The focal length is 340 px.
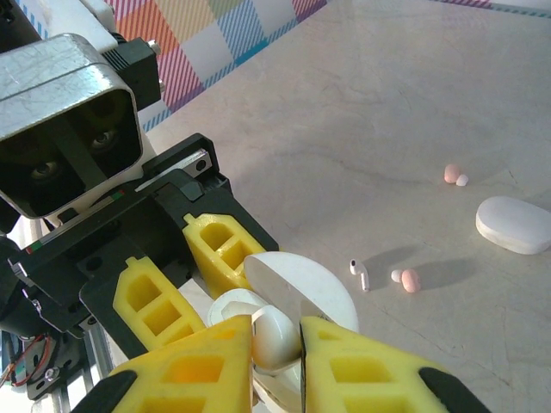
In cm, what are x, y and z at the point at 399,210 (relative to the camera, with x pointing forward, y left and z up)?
(36.0, -13.7, -0.3)

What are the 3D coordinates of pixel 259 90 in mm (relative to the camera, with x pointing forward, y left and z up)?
(593, 21, 205)

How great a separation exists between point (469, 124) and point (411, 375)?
16.31 inches

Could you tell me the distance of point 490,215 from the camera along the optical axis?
0.979 feet

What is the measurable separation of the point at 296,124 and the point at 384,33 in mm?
239

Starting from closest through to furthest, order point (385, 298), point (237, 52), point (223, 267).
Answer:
point (223, 267), point (385, 298), point (237, 52)

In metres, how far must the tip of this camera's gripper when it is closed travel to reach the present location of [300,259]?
0.026

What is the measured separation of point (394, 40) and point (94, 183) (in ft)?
1.869

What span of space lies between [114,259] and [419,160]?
359 millimetres

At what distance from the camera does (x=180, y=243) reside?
14.9cm

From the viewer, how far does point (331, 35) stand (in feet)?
2.042

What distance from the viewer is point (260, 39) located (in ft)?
2.395

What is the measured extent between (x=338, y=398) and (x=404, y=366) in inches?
0.66

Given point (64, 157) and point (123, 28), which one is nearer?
point (64, 157)

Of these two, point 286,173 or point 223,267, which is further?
point 286,173

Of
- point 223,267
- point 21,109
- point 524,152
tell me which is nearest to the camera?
point 21,109

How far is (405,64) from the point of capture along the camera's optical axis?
501 mm

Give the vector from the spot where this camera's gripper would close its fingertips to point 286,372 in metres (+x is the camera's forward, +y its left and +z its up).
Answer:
(0.007, -0.003, -0.014)

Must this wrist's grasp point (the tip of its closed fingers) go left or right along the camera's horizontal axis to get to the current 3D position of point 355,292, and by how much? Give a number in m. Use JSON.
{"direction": "right", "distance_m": 0.079}

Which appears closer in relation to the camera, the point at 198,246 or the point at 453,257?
the point at 198,246

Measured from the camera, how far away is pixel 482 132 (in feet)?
1.252

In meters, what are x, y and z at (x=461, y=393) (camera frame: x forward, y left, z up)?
(0.056, -0.032, -0.031)

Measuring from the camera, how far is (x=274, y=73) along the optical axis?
2.003 feet

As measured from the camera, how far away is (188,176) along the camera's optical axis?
146mm

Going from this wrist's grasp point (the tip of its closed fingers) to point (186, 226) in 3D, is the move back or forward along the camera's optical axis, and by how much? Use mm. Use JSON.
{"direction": "forward", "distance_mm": 40}

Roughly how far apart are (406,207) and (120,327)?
12.47 inches

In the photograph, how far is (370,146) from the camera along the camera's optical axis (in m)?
0.427
